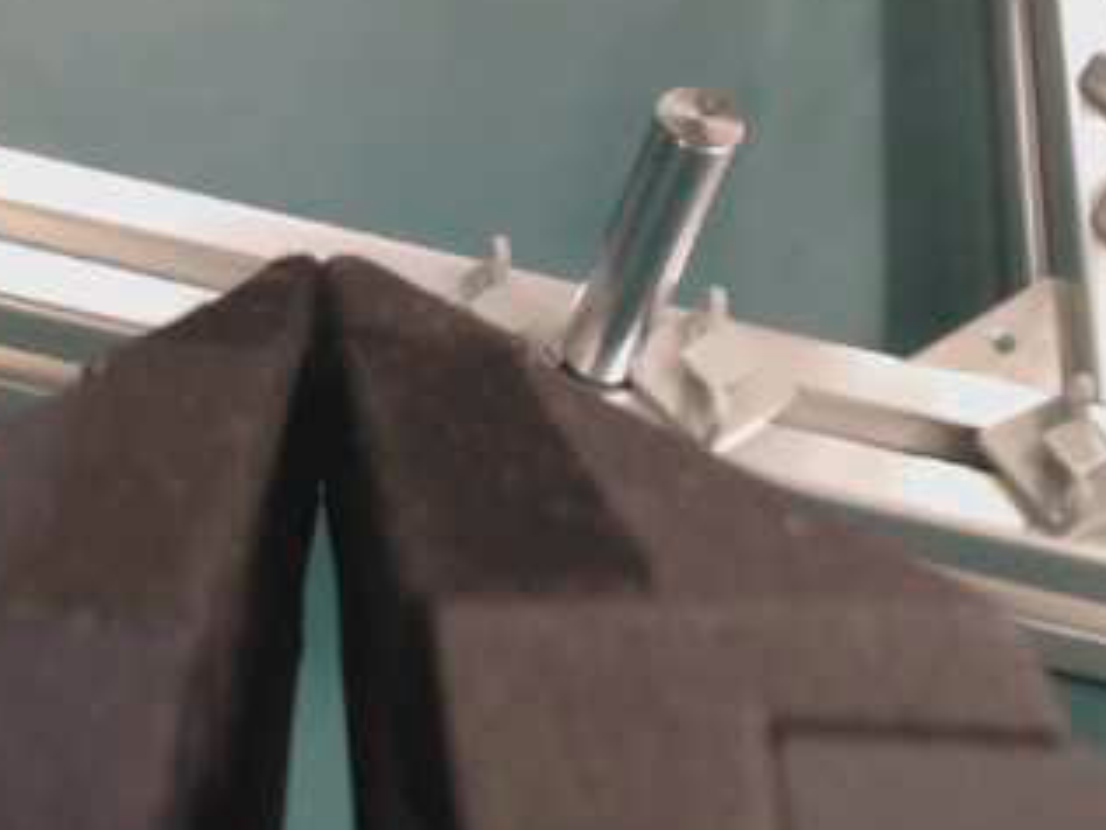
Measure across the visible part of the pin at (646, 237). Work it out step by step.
Actual size ~ 1.2 cm
Edge pixels: (611, 223), (692, 255)
Size in the image = sqrt((692 - 611)**2 + (255 - 223)**2) = 87 px
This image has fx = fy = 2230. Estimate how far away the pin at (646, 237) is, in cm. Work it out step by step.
Distance = focal length * actual size / size in the image = 2230 * 1.2 / 87 = 30.8 cm
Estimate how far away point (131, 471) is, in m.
0.100
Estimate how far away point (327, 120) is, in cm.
40.1
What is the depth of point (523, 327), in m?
0.340
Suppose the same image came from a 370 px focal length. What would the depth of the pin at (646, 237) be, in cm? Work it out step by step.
Distance = focal length * actual size / size in the image = 370 * 1.2 / 87 = 5.1 cm
